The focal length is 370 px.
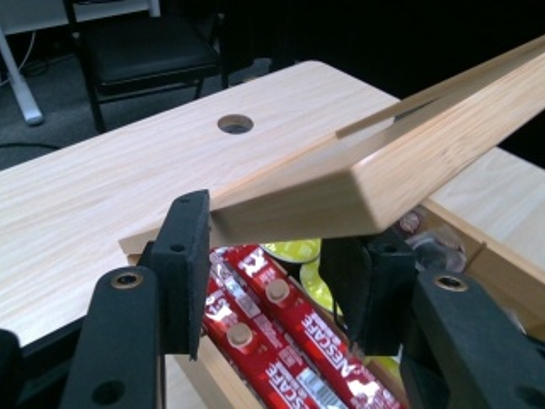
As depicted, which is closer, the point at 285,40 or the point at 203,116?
the point at 203,116

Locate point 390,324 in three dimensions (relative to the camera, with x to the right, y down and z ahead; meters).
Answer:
(0.025, 0.025, 0.081)

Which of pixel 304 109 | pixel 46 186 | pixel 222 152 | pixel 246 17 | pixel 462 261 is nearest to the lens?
pixel 462 261

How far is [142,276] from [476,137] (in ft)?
0.253

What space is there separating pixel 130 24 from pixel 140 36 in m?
0.112

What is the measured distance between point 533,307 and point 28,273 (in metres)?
0.409

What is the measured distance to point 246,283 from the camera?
0.829 ft

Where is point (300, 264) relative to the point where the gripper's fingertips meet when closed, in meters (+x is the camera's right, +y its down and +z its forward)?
(0.021, 0.035, 0.150)

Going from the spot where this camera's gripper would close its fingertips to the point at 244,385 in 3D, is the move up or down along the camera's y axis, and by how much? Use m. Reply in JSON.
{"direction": "down", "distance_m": 0.090}

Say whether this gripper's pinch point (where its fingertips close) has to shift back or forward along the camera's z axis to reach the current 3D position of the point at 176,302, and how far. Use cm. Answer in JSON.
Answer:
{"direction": "back", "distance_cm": 3.9}

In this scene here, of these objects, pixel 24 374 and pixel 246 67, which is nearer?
pixel 24 374

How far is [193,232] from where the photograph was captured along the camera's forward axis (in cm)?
8.0

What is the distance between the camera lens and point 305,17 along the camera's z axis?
1468mm

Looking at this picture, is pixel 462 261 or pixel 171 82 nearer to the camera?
pixel 462 261

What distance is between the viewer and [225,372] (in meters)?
0.202

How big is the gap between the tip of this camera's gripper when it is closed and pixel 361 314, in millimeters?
42

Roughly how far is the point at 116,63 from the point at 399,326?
3.852 feet

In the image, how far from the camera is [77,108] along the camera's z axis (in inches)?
63.22

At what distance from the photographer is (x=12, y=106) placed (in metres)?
1.576

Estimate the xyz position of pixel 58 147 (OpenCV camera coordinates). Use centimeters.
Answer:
(-85.4, -22.8, 139.6)

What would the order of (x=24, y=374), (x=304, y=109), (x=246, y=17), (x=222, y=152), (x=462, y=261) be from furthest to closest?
(x=246, y=17), (x=304, y=109), (x=222, y=152), (x=462, y=261), (x=24, y=374)

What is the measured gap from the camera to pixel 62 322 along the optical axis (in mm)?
285

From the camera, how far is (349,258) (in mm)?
87

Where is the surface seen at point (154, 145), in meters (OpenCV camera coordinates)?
(-0.152, -0.075, 0.460)

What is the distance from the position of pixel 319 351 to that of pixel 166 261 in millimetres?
175

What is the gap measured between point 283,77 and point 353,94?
0.118 m

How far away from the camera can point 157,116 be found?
50.7cm
